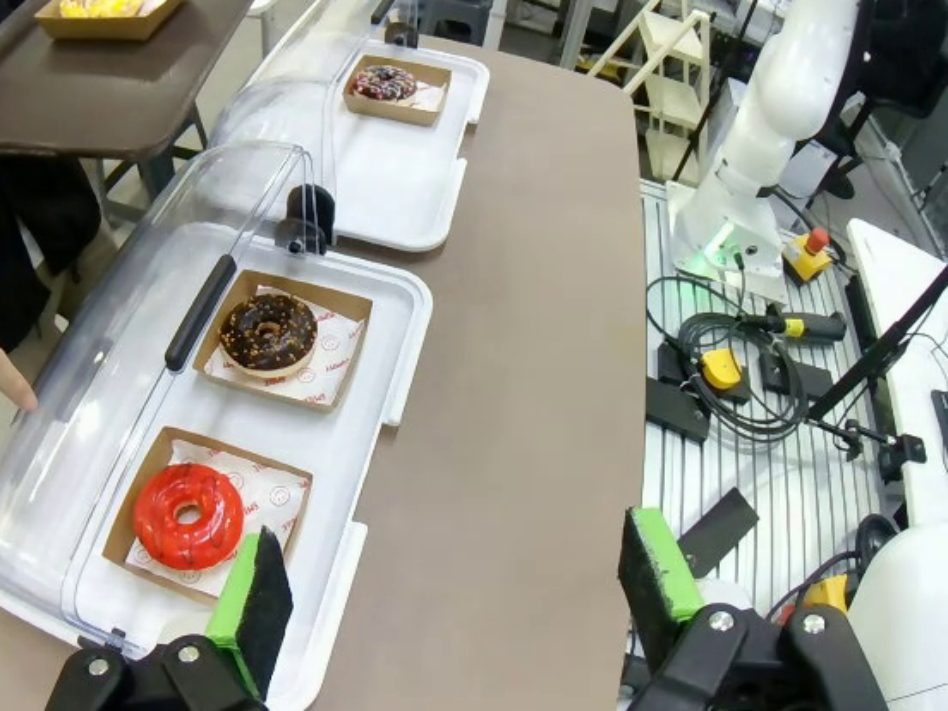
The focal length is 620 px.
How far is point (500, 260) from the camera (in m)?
0.720
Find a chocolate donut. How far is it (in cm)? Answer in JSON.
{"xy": [270, 330], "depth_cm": 59.4}
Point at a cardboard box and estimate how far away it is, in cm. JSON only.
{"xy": [358, 103], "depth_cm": 83.3}
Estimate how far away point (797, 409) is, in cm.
79.0
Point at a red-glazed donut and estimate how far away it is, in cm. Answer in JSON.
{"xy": [198, 545], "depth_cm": 45.6}
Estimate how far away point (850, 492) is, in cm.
75.2
